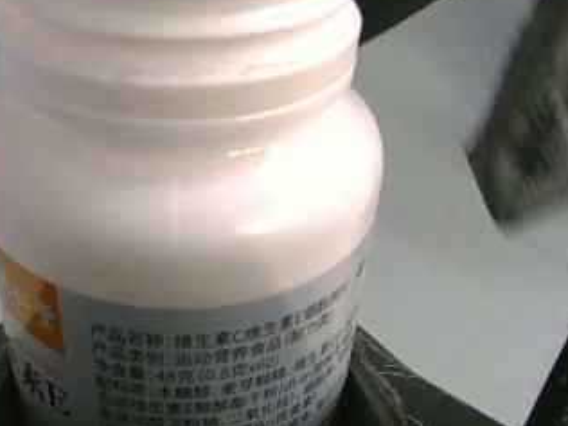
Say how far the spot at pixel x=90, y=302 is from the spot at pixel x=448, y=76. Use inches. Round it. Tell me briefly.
17 inches or so.

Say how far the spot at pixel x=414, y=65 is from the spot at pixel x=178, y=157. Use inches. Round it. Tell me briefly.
17 inches or so.

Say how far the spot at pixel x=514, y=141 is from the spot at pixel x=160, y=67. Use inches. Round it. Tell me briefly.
2 inches or so.

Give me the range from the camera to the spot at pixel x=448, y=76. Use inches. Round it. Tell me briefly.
Somewhere near 19 inches.

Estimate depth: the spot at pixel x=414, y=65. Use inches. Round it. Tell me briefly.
The spot at pixel x=414, y=65 sits about 19 inches away.

